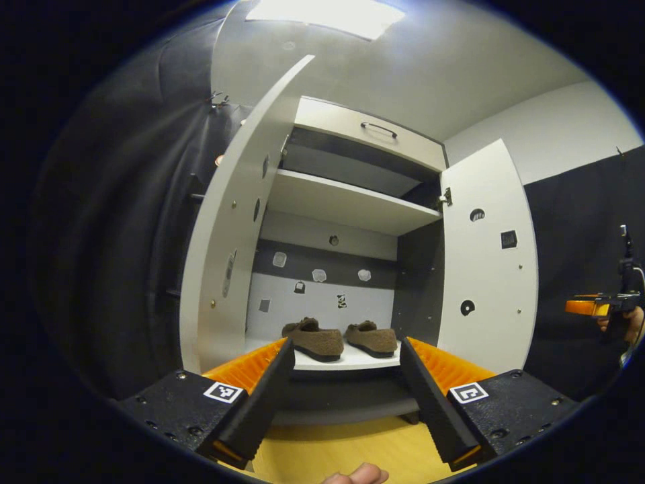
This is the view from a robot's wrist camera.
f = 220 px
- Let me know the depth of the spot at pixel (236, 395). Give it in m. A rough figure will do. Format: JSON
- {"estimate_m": 0.06}
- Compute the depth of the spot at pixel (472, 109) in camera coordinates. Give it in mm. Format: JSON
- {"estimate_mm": 1129}
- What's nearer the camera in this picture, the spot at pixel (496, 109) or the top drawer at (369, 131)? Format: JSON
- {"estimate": "top drawer at (369, 131)"}
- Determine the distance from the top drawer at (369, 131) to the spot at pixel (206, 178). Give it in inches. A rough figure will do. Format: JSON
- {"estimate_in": 24}
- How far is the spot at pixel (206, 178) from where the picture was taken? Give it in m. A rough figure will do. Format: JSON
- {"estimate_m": 0.70}
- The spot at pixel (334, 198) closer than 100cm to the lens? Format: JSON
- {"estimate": true}
